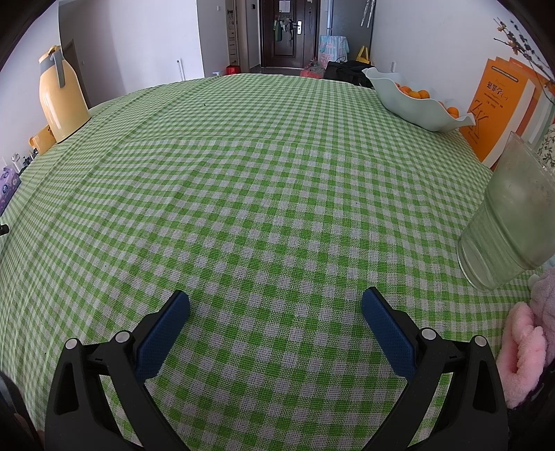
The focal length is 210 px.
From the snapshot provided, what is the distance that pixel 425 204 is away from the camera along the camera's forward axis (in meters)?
0.163

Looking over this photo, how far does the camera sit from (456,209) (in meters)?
0.162

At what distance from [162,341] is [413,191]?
0.733 ft

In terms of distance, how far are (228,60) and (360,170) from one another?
313.6 cm

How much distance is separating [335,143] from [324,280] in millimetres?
157

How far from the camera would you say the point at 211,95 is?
325mm

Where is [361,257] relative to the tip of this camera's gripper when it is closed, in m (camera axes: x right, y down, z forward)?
(0.055, -0.019, 0.004)

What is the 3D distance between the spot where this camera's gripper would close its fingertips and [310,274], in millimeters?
22

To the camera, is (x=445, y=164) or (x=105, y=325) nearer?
(x=105, y=325)

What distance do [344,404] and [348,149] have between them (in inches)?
8.85

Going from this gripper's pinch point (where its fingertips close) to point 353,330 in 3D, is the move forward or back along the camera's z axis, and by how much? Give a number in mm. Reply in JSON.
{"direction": "back", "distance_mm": 23}

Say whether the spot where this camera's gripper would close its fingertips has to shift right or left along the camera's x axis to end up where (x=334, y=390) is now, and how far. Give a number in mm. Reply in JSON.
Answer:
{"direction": "right", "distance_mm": 29}

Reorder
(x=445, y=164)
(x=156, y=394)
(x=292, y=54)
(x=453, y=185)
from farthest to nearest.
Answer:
(x=292, y=54) > (x=445, y=164) > (x=453, y=185) > (x=156, y=394)

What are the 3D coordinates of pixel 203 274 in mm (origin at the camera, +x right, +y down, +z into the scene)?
(-46, 27, 127)

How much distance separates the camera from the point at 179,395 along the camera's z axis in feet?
0.269

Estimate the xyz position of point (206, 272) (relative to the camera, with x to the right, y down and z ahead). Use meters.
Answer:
(-0.044, 0.026, 0.128)

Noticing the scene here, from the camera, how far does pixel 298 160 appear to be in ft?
0.635

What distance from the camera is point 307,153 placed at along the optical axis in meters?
0.202

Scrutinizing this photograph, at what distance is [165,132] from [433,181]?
34.3cm

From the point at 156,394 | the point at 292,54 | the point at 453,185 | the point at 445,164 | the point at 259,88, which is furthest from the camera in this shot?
the point at 292,54

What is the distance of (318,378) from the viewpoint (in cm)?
9.1

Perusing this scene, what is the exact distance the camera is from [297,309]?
0.115 meters

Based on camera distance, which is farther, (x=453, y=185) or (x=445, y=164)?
(x=445, y=164)

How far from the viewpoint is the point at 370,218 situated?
0.501 feet

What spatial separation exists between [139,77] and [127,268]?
310.8cm

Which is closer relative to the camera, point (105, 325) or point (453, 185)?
point (105, 325)

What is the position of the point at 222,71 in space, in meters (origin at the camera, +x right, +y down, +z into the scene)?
(-0.713, -2.104, 2.178)
